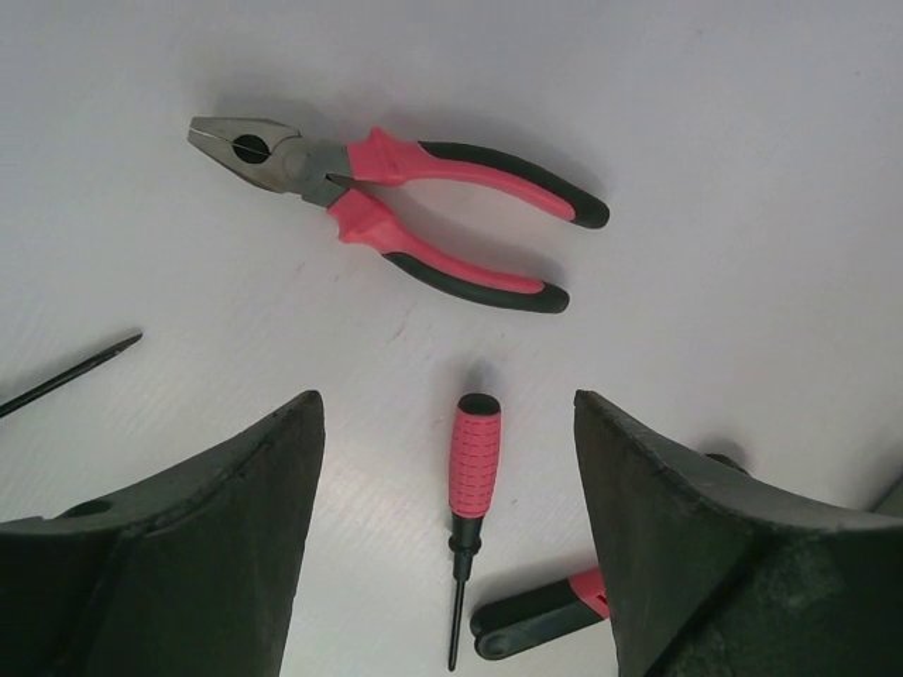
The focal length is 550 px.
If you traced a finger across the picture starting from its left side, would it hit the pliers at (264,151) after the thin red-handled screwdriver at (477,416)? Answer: No.
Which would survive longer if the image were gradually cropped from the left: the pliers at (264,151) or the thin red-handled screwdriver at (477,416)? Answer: The thin red-handled screwdriver.
